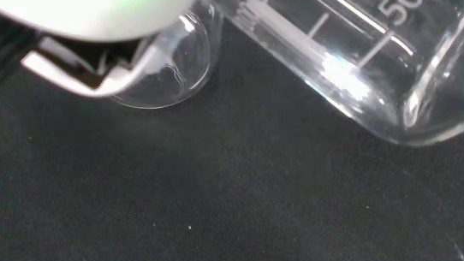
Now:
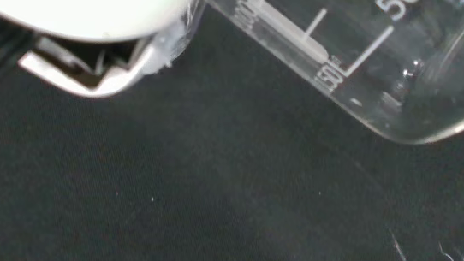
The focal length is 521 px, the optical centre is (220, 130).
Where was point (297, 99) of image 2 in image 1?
[330, 112]
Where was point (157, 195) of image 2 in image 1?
[195, 223]
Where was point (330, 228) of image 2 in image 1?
[382, 244]
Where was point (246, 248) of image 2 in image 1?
out of view
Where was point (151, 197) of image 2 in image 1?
[189, 225]
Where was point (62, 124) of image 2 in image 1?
[97, 162]
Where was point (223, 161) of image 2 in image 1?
[260, 182]
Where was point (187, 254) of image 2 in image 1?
out of view
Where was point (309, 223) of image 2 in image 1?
[359, 240]
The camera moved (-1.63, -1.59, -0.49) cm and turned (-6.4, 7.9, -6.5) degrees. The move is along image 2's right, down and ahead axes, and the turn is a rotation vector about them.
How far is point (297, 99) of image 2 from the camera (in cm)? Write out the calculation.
Match in image 1: (330, 112)
Lens distortion: small
Without the rotation = (330, 112) rotated by (6.4, -7.9, 6.5) degrees = (262, 63)
Shift in y = 63 - 99 = -36 px
Pixels from centre = 63 - 130 = -67 px
Depth = (focal length * move down - pixels from centre * move ahead) / shift = (521 * (-1.59) - (-67) * (-0.49)) / (-36) = (-828.39 - 32.83) / (-36) = -861.22 / (-36) = 23.9 cm
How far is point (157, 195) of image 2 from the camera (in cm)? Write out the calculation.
Match in image 1: (195, 223)
Lens distortion: small
Without the rotation = (195, 223) rotated by (6.4, -7.9, 6.5) degrees = (116, 157)
Shift in x = 116 - 157 = -41 px
Pixels from centre = 116 - 220 = -104 px
Depth = (focal length * move right - pixels from centre * move ahead) / shift = (521 * (-1.63) - (-104) * (-0.49)) / (-41) = (-849.23 - 50.96) / (-41) = -900.19 / (-41) = 22.0 cm
